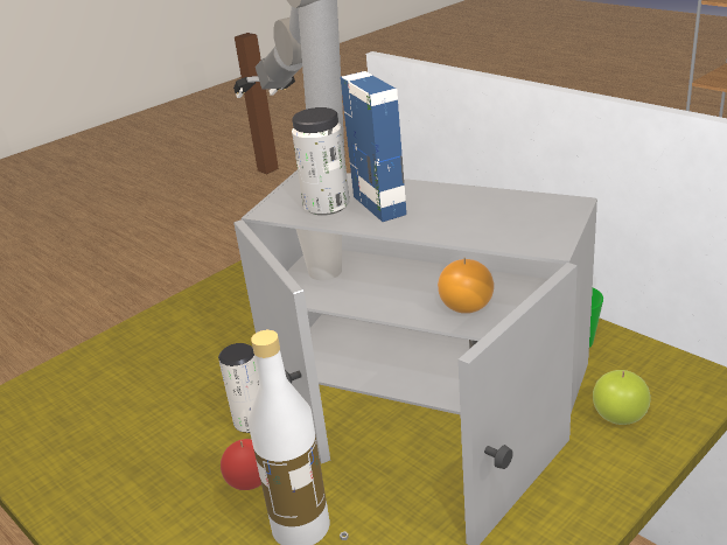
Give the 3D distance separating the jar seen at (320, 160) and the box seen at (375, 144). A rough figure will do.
approx. 0.09 m
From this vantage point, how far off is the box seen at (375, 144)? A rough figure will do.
approx. 1.09 m
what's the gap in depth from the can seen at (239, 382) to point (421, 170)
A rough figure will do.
approx. 0.63 m
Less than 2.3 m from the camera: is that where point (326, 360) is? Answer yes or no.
yes
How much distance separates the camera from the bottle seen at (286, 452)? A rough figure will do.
approx. 0.96 m
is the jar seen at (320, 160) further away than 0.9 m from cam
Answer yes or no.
yes
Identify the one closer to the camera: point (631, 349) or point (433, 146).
point (631, 349)
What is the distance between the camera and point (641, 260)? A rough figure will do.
approx. 1.50 m
